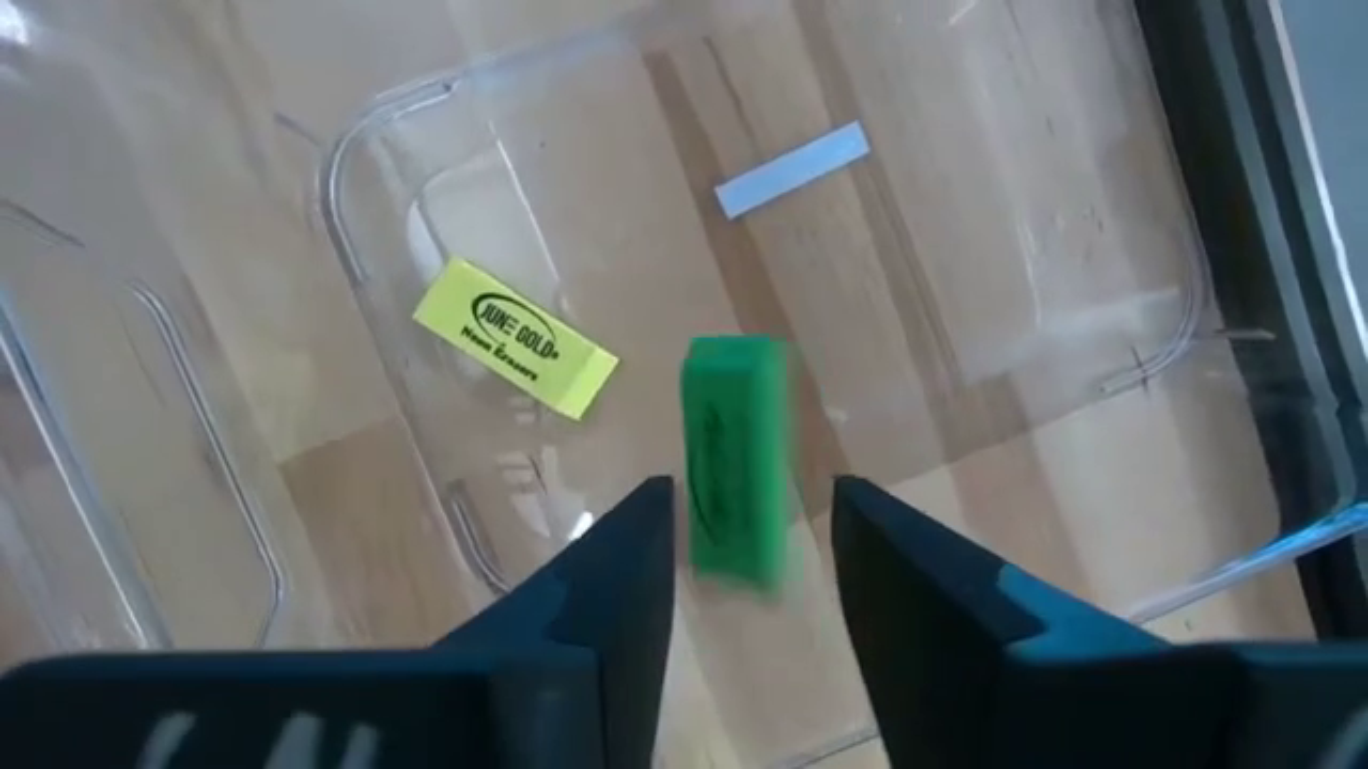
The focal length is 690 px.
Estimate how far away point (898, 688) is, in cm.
8.1
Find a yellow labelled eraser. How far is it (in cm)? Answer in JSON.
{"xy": [516, 338], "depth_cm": 18.1}
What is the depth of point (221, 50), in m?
0.17
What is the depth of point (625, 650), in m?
0.06
